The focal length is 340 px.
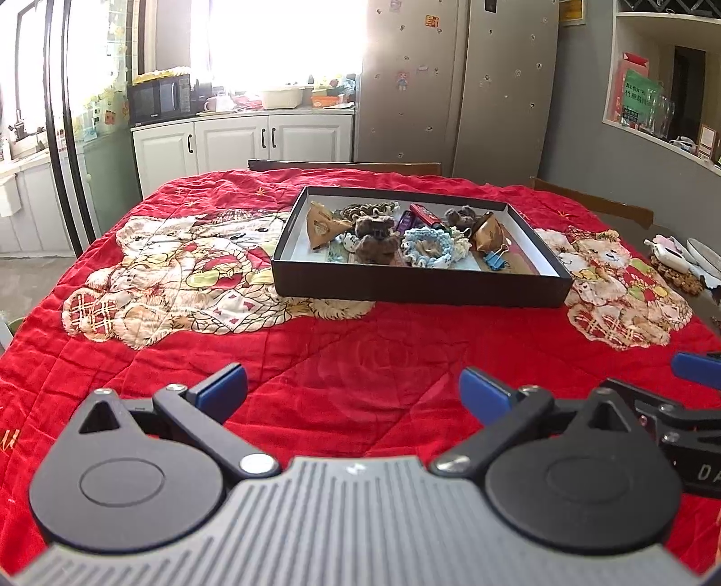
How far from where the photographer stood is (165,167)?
169.9 cm

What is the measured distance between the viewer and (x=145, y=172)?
1.708 metres

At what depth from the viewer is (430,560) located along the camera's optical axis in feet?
0.120

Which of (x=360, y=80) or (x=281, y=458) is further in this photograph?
(x=360, y=80)

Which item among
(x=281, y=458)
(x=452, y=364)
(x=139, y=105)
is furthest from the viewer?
(x=139, y=105)

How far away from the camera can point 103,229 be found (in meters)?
1.670

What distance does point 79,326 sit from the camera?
25.7 cm

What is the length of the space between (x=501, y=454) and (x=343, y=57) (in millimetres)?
2243

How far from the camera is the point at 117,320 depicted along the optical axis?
0.274 m

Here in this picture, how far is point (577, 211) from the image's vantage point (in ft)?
1.937

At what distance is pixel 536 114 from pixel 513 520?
1.702 meters

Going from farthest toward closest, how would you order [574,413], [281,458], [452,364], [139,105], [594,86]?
1. [139,105]
2. [594,86]
3. [452,364]
4. [281,458]
5. [574,413]

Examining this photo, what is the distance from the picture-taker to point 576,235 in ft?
1.626

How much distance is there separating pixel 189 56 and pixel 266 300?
7.350 feet

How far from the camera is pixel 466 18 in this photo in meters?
1.026

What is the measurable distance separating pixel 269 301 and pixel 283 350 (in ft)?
0.214

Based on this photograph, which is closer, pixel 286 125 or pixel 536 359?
pixel 536 359

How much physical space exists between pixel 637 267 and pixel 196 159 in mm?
2025

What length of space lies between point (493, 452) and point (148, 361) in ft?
0.898

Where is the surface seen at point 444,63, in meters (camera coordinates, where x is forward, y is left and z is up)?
(1.156, -0.368, 0.942)

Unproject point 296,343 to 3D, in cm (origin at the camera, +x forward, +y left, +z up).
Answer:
(27.4, 5.1, -4.7)

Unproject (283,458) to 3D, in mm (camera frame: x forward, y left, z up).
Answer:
(187, 47, -108)

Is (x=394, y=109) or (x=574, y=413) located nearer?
(x=574, y=413)
